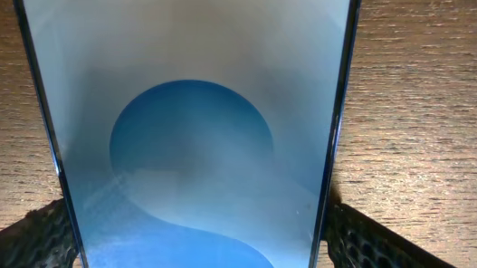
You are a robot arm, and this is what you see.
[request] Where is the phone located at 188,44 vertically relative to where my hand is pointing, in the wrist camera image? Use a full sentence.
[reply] For the arm to point straight at the phone located at 188,44, its up/down shift in the gripper's own frame is 5.6 centimetres up.
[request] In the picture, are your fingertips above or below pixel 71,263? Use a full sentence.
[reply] The fingertips appear above pixel 71,263 in the picture.
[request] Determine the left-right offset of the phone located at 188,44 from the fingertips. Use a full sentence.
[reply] The horizontal offset in the image from the tool tip to the phone located at 188,44 is 0.4 centimetres left.
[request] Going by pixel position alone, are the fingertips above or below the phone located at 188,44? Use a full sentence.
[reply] The fingertips appear below the phone located at 188,44 in the frame.
